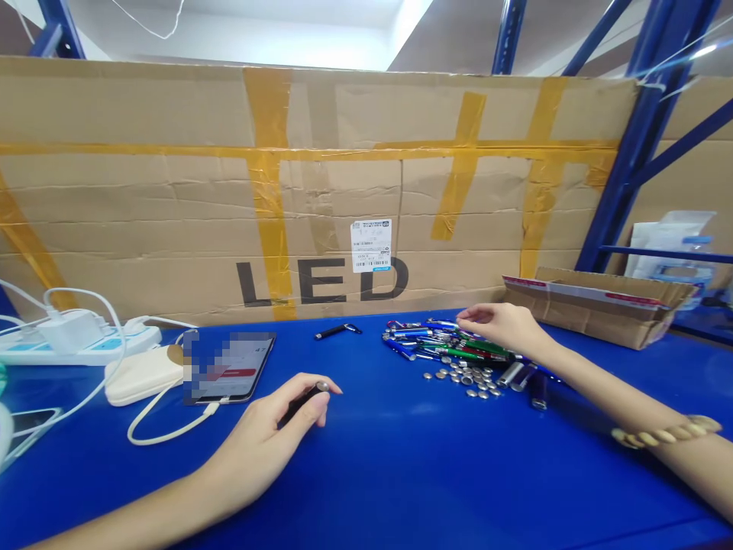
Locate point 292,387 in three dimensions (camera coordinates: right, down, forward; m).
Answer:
(-0.064, 0.126, 0.196)

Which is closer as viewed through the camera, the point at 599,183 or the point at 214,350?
the point at 214,350

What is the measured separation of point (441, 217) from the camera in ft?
1.542

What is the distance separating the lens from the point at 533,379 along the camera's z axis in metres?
0.321

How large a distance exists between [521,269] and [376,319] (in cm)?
36.2

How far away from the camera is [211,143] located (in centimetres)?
33.8

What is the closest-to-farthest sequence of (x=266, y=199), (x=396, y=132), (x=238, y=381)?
1. (x=238, y=381)
2. (x=266, y=199)
3. (x=396, y=132)

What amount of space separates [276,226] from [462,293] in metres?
0.428

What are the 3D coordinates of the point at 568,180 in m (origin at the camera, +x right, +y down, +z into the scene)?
(0.378, -0.239, 0.521)

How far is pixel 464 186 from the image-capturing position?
45.3cm

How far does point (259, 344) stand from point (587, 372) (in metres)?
0.395

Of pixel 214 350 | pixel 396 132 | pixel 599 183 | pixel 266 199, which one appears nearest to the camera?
pixel 214 350

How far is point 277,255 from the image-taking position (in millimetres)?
425

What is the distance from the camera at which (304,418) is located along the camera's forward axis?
0.182m

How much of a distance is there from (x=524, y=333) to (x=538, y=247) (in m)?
0.368

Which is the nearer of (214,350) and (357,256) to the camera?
(214,350)

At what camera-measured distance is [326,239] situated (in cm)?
43.4

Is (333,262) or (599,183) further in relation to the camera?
(599,183)

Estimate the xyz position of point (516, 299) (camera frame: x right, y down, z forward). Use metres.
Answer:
(0.295, 0.065, 0.534)

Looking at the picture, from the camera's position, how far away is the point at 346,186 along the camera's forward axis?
403mm

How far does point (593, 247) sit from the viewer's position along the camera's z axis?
1.960ft

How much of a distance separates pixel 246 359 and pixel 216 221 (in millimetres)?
292

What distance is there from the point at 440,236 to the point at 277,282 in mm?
334
